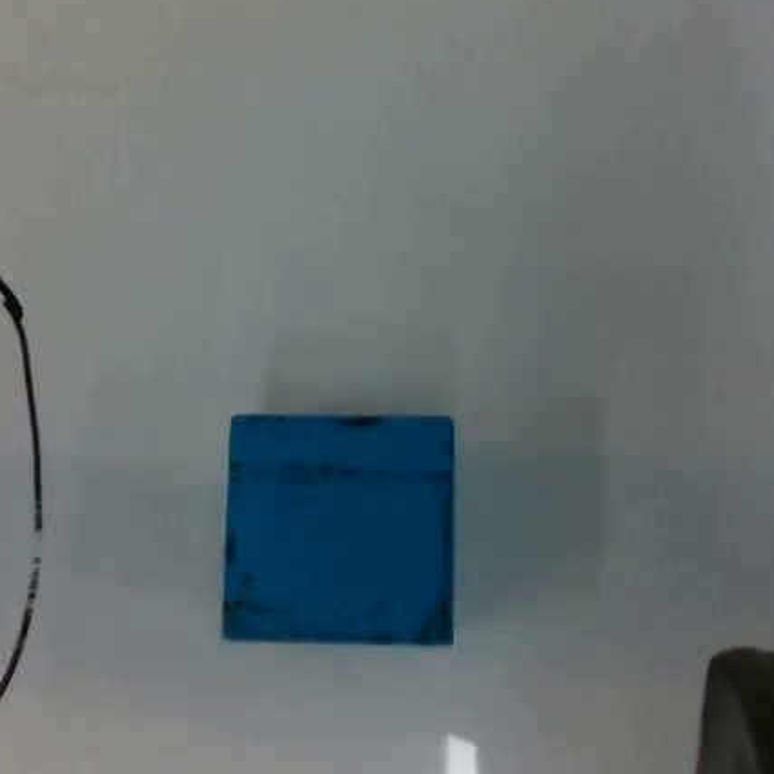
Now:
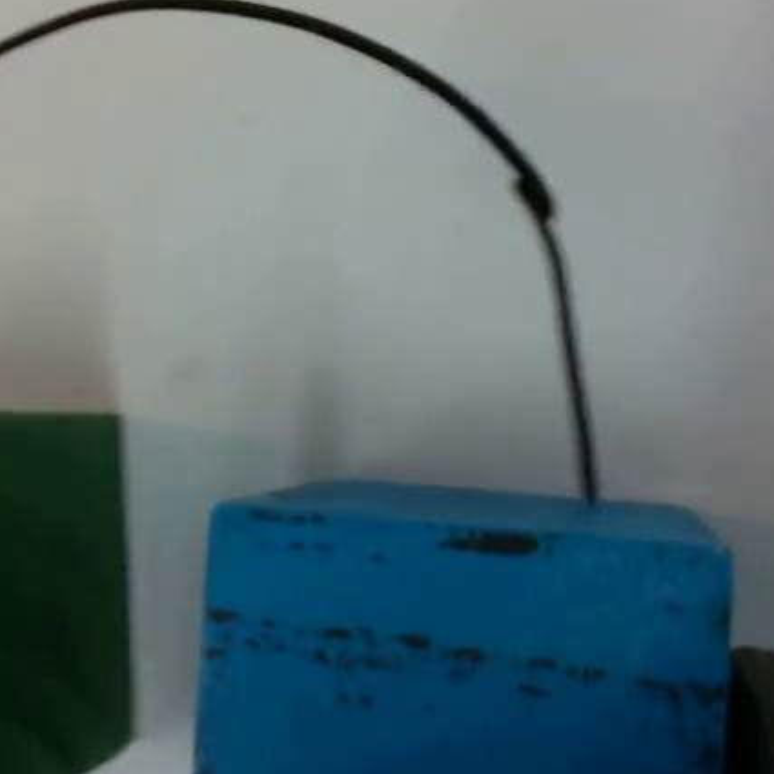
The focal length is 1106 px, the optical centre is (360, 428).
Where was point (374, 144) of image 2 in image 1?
out of view
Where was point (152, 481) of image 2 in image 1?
out of view
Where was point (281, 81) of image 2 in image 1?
out of view
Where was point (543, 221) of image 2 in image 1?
[18, 320]
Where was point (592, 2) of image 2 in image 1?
[42, 213]
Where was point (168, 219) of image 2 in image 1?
out of view
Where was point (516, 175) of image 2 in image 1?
[4, 298]
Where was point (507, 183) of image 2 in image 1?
[1, 302]
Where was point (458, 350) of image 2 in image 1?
out of view
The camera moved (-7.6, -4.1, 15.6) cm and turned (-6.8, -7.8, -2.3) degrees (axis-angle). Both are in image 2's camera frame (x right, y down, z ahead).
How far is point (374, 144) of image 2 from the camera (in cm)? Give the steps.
In image 1: out of view, so can't triangulate
Depth ≈ 16.5 cm
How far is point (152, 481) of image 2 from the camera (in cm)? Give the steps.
In image 1: out of view, so can't triangulate
Depth ≈ 17.1 cm
